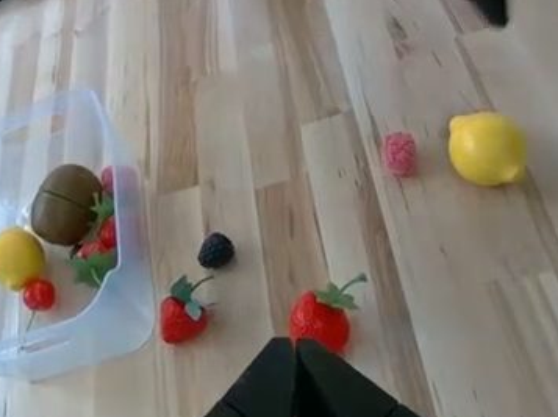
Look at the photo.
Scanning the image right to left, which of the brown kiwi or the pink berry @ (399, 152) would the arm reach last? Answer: the brown kiwi
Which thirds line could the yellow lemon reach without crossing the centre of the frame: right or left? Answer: left
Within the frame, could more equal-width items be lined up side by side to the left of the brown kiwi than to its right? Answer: no
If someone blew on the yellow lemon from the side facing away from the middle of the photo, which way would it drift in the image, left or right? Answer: right
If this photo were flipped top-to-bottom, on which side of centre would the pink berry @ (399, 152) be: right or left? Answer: right
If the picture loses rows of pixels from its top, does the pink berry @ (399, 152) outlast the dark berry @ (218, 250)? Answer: no
